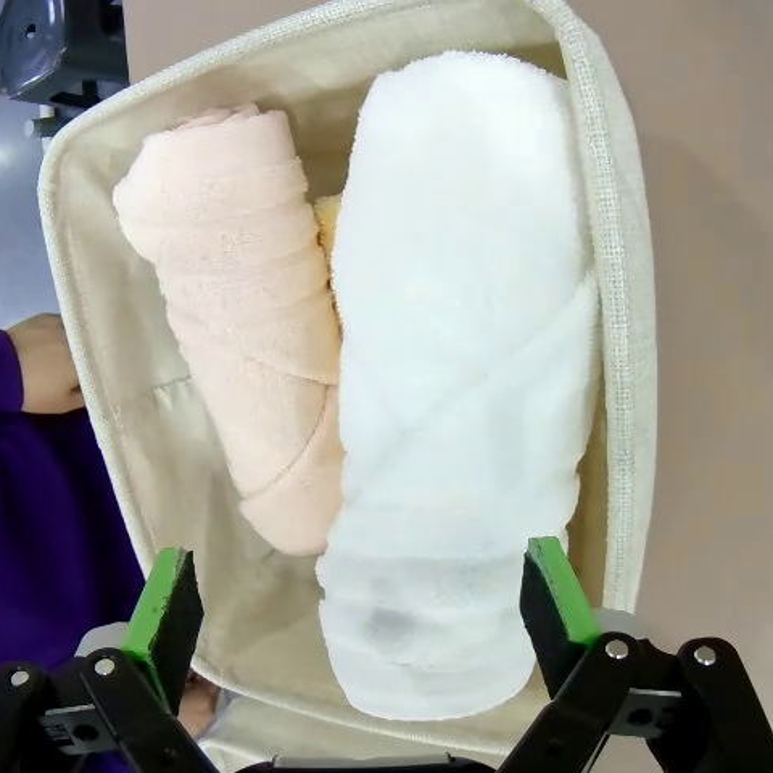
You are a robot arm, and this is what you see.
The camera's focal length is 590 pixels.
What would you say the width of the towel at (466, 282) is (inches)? 2.7 inches
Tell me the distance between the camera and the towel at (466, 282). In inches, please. 5.5 inches
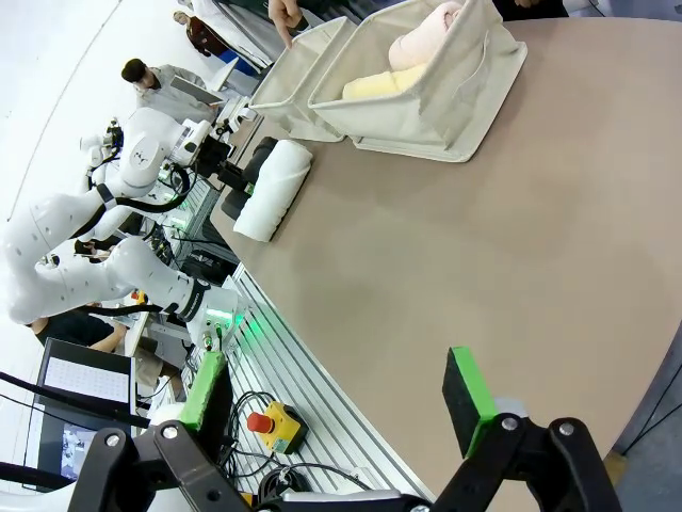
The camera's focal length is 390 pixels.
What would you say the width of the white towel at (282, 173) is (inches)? 3.1 inches
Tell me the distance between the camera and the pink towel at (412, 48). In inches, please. 19.4 inches
